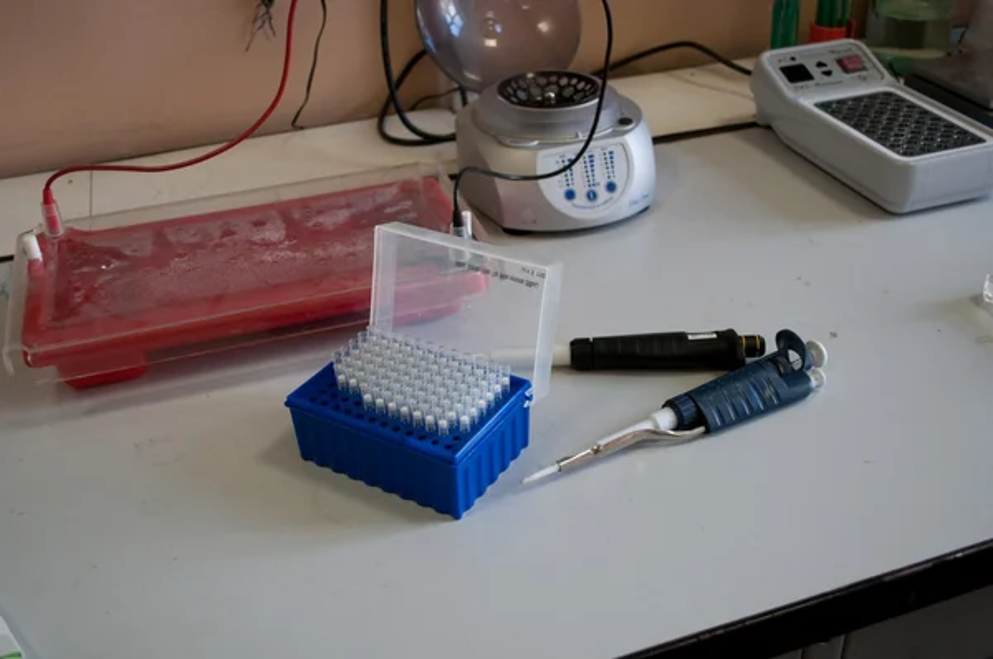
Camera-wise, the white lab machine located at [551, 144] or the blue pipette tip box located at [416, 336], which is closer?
The blue pipette tip box
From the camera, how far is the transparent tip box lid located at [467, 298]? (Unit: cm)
About 105.8 centimetres
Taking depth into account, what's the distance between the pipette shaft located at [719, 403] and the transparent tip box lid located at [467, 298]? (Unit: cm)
About 19.1 centimetres
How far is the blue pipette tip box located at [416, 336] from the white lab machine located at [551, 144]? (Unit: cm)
About 23.9 centimetres
